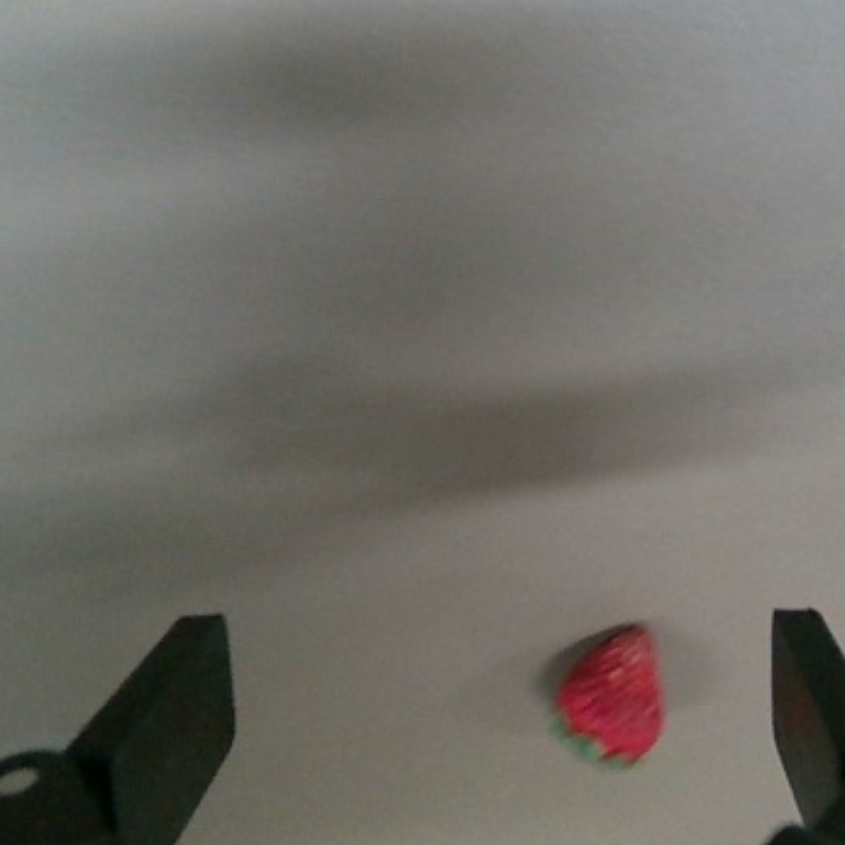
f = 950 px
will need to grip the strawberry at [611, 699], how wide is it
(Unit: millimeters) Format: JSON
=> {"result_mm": 31}
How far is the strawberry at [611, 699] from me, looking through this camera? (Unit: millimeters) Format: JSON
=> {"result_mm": 274}
